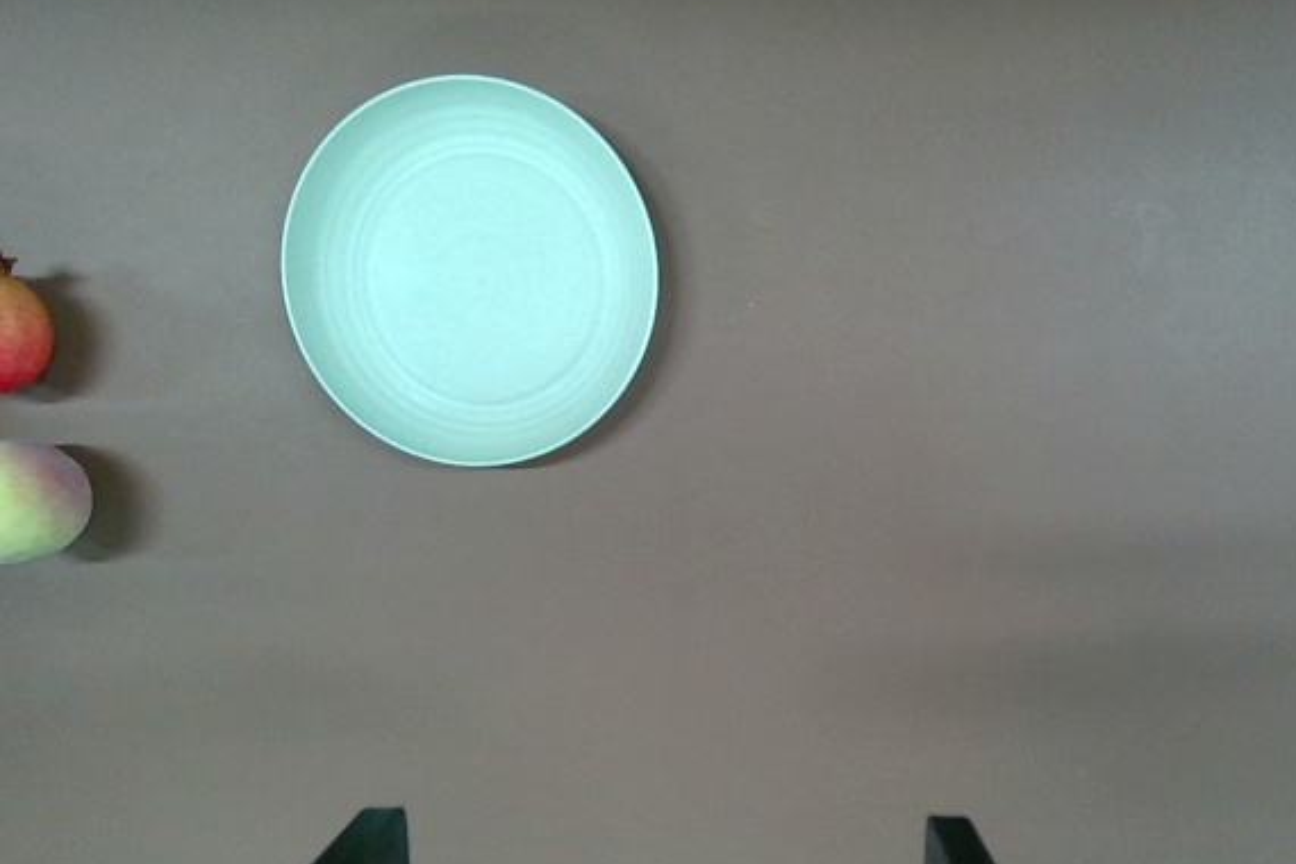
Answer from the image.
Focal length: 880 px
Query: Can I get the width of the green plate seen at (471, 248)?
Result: 0.227 metres
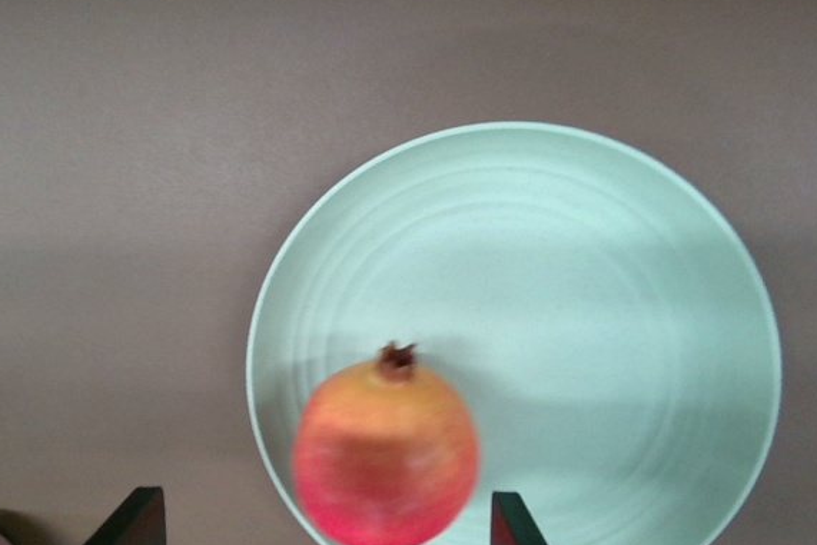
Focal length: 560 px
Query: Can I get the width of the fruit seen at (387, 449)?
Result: 0.080 metres
